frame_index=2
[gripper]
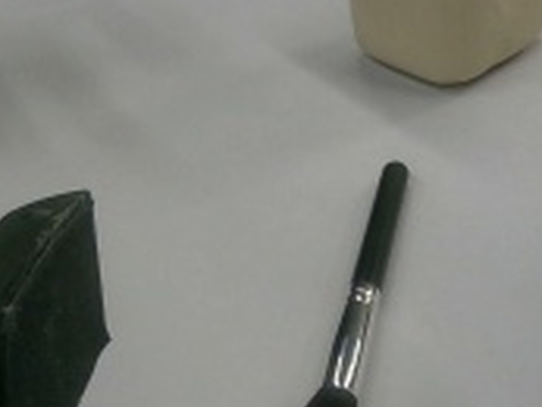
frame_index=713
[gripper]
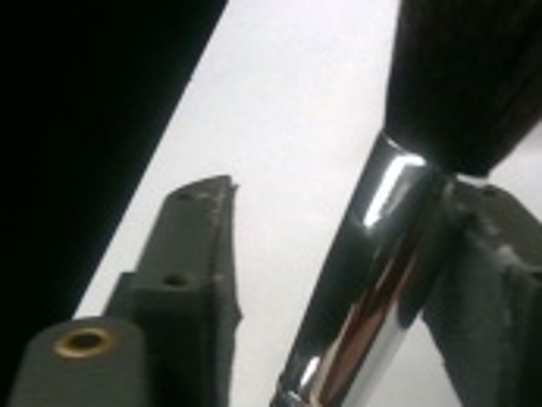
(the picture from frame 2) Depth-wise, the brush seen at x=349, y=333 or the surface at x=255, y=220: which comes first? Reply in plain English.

the brush seen at x=349, y=333

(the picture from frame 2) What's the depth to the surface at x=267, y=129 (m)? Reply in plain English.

That's 0.343 m.

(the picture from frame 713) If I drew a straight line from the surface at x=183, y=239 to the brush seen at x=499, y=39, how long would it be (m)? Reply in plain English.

They're about 0.045 m apart.

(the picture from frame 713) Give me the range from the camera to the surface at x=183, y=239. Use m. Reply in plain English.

Roughly 0.089 m.

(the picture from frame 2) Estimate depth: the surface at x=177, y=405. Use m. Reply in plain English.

The depth is 0.224 m.

